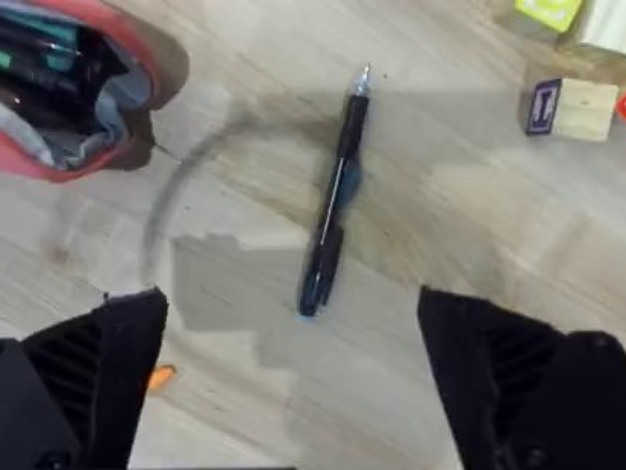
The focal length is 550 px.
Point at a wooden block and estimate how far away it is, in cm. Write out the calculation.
Location: (573, 103)
Endpoints: (569, 137), (574, 79)
Apparent size = sqrt((574 - 569)^2 + (137 - 79)^2) = 58 px
Actual size: about 2.9 cm
Depth = focal length * actual size / apparent size = 550 * 2.9 / 58 = 27.5 cm
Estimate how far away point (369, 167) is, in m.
0.32
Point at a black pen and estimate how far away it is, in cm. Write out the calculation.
Location: (347, 172)
Endpoints: (309, 318), (369, 78)
Apparent size = sqrt((369 - 309)^2 + (318 - 78)^2) = 247 px
Actual size: about 14.0 cm
Depth = focal length * actual size / apparent size = 550 * 14.0 / 247 = 31.2 cm
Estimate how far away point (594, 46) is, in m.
0.28
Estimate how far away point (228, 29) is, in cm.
29.9
